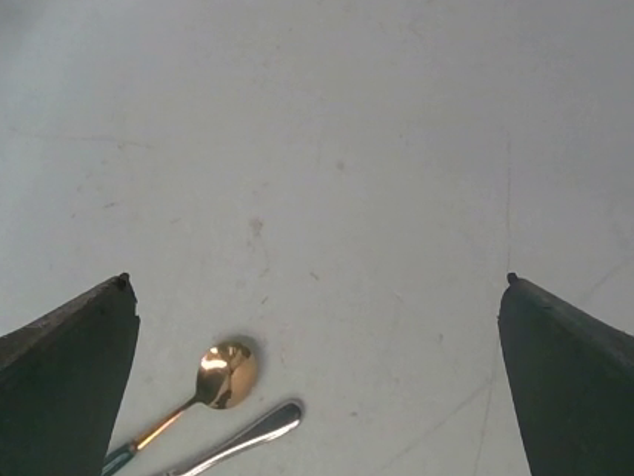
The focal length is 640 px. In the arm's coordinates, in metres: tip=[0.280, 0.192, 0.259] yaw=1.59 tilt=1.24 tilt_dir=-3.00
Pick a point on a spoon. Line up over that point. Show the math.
Spoon: pixel (227, 365)
Where the gripper would land: (455, 381)
Offset right in the image ~ -0.138 m
Offset up in the image ~ 0.012 m
Image right, in the arm's axes = (cos(yaw), sin(yaw)) = (cos(1.59), sin(1.59)) = (-0.019, 1.000)
Image up, in the arm's axes = (-sin(yaw), cos(yaw)) = (-1.000, -0.019)
Move = offset right * image right + offset up * image up = -0.138 * (-0.019, 1.000) + 0.012 * (-1.000, -0.019) = (-0.009, -0.138) m
New position = tip + move = (0.280, 0.192) + (-0.009, -0.138) = (0.271, 0.054) m
Distance to move = sqrt((-0.009)**2 + (-0.138)**2) = 0.138 m
Lined up before the move (within 0.02 m)? 0.138 >= 0.02, so no
